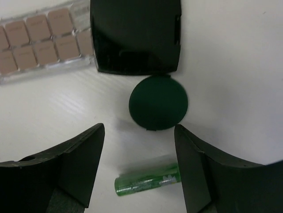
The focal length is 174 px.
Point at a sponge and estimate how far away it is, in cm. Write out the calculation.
Location: (158, 103)
Edges: (128, 104), (188, 101)
Apparent span = sqrt((188 - 128)**2 + (104 - 101)**2) = 60 px
Actual span ~ 5.2 cm
Depth = focal length * actual span / apparent span = 174 * 5.2 / 60 = 15.1 cm
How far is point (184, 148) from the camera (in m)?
0.109
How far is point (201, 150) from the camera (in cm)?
8.8
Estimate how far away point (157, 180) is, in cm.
16.2
